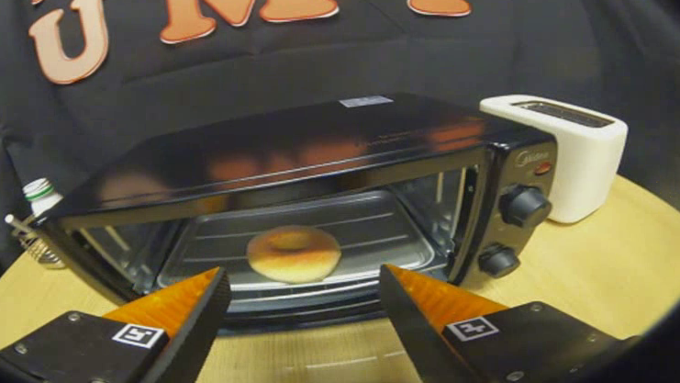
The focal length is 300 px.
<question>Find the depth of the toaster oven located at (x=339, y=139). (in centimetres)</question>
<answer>22.6</answer>
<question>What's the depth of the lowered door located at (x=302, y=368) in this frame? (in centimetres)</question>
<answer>21.7</answer>
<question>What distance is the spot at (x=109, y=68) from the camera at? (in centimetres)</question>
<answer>47.4</answer>
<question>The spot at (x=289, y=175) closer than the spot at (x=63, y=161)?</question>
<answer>yes</answer>
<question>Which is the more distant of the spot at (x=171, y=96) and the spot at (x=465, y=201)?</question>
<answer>spot at (x=171, y=96)</answer>
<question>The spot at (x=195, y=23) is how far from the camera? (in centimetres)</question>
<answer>47.4</answer>
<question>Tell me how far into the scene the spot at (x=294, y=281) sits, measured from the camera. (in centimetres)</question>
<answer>23.3</answer>
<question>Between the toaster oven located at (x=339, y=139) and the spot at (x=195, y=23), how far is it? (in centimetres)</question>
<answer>51.8</answer>
